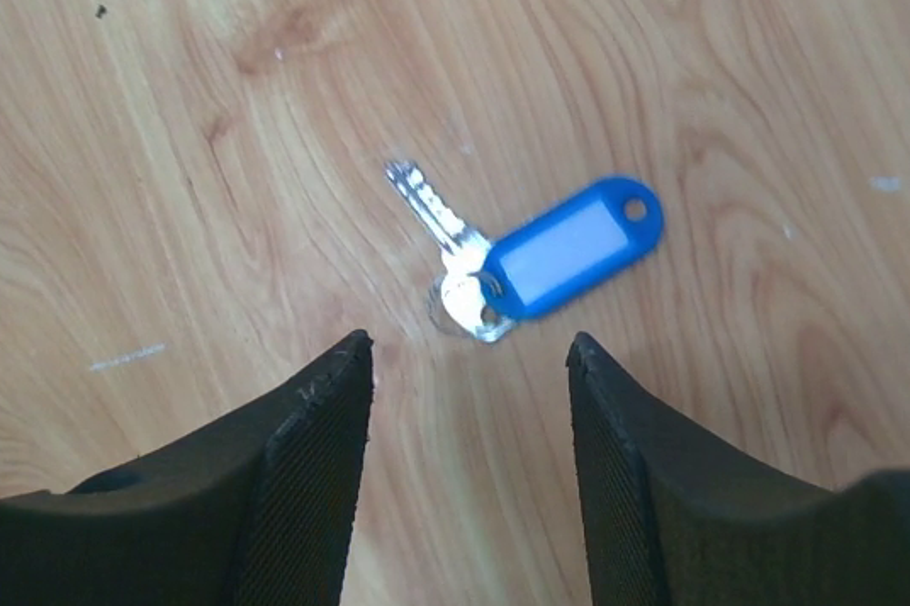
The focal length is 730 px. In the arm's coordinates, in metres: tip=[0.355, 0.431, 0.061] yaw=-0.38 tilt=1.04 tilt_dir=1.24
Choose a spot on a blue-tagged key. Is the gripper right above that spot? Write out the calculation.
Blue-tagged key: pixel (516, 275)
Spot straight below the gripper: (486, 354)
Error right in the picture ≈ 0.008 m
Error up in the picture ≈ 0.019 m
Picture right, in the arm's axes = (cos(yaw), sin(yaw)) = (cos(-0.38), sin(-0.38)) = (0.929, -0.371)
Picture up, in the arm's axes = (-sin(yaw), cos(yaw)) = (0.371, 0.929)
Move = error right × picture right + error up × picture up = 0.008 × (0.929, -0.371) + 0.019 × (0.371, 0.929) = (0.014, 0.015) m
New position = tip + move = (0.355, 0.431) + (0.014, 0.015) = (0.369, 0.446) m
Distance to move = √(0.014² + 0.015²) = 0.021 m
Lined up (within 0.02 m)? 0.021 ≥ 0.02, so no
